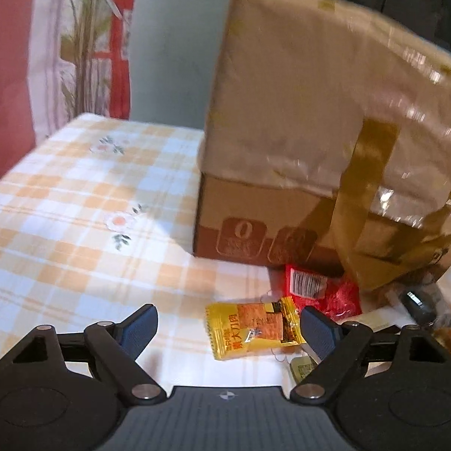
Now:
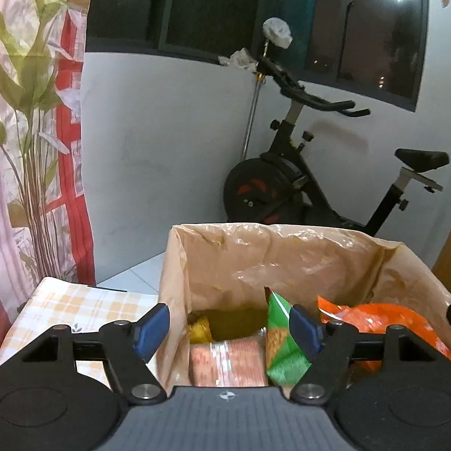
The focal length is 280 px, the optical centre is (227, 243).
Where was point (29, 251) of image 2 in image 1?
[71, 86]
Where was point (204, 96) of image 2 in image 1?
hidden
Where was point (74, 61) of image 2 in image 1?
out of view
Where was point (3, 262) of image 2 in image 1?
[45, 84]
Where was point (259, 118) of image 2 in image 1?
hidden
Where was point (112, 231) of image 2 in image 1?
[145, 120]
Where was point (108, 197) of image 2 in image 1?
[146, 85]
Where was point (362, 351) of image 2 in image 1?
on the gripper
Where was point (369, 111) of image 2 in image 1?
hidden
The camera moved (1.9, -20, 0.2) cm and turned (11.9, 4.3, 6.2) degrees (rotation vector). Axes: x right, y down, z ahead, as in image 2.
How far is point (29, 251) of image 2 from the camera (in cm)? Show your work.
Same point in image 1: (71, 86)
Lens distortion: too large to triangulate
Depth ≈ 45.6 cm
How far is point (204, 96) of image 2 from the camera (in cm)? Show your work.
Same point in image 1: hidden, so can't triangulate
Depth ≈ 122.6 cm
